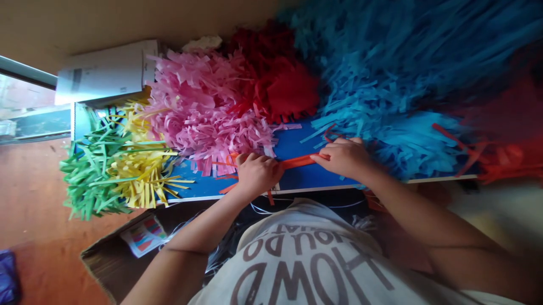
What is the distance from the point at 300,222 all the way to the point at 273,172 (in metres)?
0.166

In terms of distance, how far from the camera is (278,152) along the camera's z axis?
13.46 inches

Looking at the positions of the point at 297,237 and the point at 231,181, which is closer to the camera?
the point at 297,237

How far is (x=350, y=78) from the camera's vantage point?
271 millimetres

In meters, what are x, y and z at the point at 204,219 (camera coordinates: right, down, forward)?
(-0.139, 0.176, 0.264)

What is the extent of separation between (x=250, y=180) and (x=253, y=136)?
0.469ft

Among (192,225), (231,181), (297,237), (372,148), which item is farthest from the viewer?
(231,181)

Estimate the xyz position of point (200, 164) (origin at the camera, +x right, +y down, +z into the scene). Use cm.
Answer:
(-19.6, 4.4, 35.4)

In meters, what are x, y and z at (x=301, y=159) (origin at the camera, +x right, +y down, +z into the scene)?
(0.063, 0.024, 0.322)

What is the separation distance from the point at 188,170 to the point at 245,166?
187 mm

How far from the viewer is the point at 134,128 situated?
0.338 m

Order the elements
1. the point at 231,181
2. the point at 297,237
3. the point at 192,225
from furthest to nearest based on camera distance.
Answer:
the point at 231,181 > the point at 192,225 > the point at 297,237

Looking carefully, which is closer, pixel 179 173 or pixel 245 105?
pixel 245 105

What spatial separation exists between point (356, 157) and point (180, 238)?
0.396m

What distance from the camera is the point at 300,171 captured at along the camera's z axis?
320mm

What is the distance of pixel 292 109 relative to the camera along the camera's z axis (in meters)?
0.329

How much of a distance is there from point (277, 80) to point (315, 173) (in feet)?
0.989

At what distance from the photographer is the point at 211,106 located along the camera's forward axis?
35.5 centimetres

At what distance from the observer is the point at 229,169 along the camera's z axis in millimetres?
345

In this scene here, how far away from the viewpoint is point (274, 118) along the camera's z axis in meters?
0.343

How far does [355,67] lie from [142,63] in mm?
525

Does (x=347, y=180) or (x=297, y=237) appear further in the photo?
(x=347, y=180)

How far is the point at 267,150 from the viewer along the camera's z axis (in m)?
0.347
